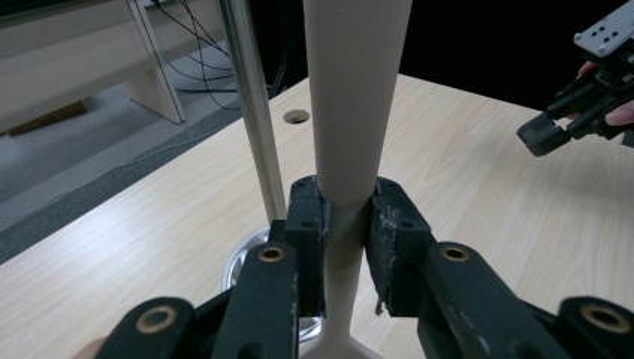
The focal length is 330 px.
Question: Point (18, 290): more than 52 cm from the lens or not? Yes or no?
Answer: No.

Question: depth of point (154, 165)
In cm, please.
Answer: 147.9 cm.

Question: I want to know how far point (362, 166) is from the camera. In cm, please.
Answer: 8.3 cm.

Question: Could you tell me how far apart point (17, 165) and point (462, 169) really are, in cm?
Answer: 193.8 cm.

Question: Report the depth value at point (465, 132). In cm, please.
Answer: 53.3 cm.

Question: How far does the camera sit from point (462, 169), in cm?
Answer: 46.8 cm.

